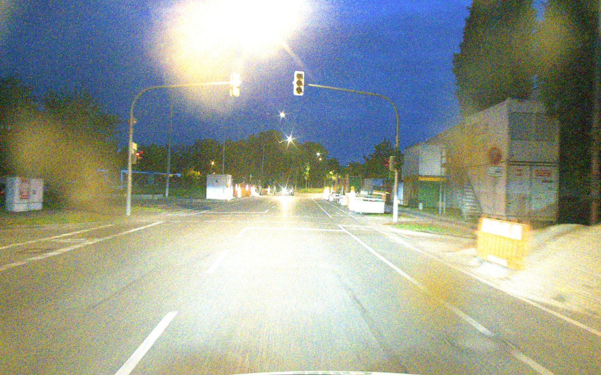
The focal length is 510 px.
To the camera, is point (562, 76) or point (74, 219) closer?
point (74, 219)

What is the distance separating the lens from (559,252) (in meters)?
8.27

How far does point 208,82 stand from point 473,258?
15938 mm

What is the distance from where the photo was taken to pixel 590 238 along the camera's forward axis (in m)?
8.09

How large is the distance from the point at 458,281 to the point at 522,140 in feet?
56.4

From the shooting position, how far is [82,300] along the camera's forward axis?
21.1ft

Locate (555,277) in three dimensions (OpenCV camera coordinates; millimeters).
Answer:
(3840, 1373, 7769)

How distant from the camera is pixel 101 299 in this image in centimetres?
659

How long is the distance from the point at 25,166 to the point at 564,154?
88.0 feet

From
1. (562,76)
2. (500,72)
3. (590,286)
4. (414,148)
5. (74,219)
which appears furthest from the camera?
(414,148)

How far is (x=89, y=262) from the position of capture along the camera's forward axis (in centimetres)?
962

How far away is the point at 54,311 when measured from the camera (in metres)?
5.93

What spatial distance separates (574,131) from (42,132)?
25.6m

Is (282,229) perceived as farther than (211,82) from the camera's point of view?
No

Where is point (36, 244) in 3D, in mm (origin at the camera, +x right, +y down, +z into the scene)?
(-6445, 1375, 12103)

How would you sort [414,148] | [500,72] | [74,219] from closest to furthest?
[74,219]
[500,72]
[414,148]

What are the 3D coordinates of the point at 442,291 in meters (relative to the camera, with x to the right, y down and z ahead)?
(2.03, 1.51, 7.50)

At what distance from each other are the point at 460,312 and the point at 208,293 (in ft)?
10.8

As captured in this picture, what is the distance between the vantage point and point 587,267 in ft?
24.9

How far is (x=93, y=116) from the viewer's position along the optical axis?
30785mm

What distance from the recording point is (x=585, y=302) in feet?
23.1

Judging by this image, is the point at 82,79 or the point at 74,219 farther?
the point at 82,79

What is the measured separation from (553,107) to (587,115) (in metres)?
1.40
